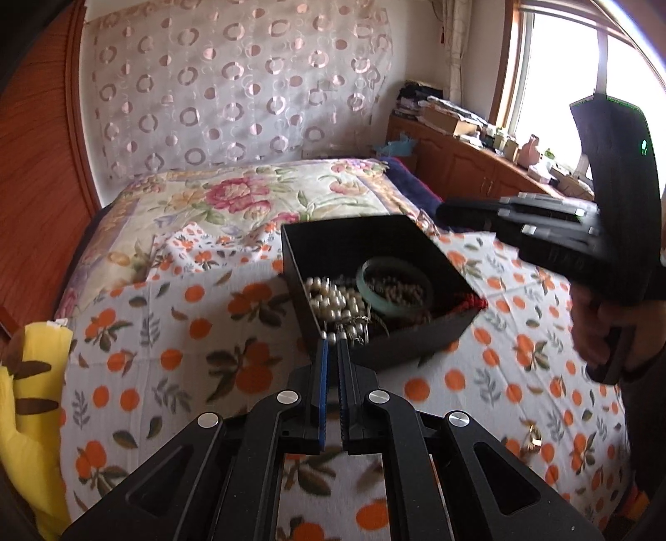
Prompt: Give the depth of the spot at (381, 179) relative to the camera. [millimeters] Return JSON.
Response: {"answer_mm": 1156}

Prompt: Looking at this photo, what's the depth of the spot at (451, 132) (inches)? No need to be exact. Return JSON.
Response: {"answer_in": 54}

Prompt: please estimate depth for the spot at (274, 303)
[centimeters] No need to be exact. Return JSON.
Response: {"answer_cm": 22}

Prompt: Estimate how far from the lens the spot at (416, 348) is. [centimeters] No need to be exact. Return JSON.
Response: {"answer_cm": 17}

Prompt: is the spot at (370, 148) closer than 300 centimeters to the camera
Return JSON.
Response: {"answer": true}

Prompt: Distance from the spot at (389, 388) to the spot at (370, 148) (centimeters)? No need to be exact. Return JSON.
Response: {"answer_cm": 218}

